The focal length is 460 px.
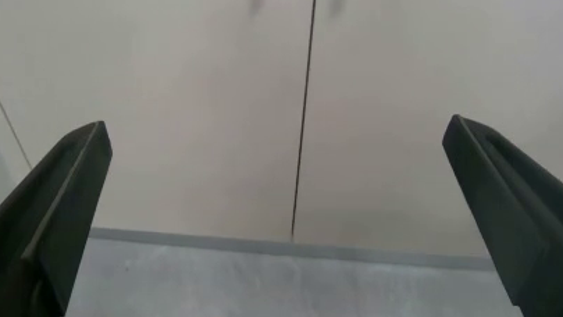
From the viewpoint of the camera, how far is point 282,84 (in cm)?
52.5

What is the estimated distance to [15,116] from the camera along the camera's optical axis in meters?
0.558

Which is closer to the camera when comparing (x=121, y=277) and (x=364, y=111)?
(x=364, y=111)

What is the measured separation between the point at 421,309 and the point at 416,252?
12.1cm

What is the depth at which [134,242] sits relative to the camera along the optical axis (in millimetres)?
844

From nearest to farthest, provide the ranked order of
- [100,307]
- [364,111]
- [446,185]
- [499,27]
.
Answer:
[499,27] < [364,111] < [446,185] < [100,307]

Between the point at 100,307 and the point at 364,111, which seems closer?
the point at 364,111

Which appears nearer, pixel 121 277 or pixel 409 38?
pixel 409 38

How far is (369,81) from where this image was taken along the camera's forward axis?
20.57 inches

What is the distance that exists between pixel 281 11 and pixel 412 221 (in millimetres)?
388

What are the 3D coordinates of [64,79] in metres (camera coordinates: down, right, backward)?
(-0.094, -0.259, -0.520)

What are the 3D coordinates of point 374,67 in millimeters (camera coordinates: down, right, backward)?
(-101, 102, -509)

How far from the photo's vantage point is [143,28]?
0.475 metres

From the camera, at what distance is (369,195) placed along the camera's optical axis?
2.154ft

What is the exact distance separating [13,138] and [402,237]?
0.587m

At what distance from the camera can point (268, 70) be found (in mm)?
513

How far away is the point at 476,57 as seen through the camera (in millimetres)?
498

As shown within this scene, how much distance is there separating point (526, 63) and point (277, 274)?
0.521 meters

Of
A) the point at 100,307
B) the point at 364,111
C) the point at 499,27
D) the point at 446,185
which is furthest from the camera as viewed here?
the point at 100,307

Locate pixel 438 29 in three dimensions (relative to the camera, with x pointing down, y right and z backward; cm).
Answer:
(-13.2, 16.0, -47.6)

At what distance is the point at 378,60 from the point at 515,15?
0.448ft

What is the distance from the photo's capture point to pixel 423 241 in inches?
28.64

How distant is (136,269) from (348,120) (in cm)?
49.2
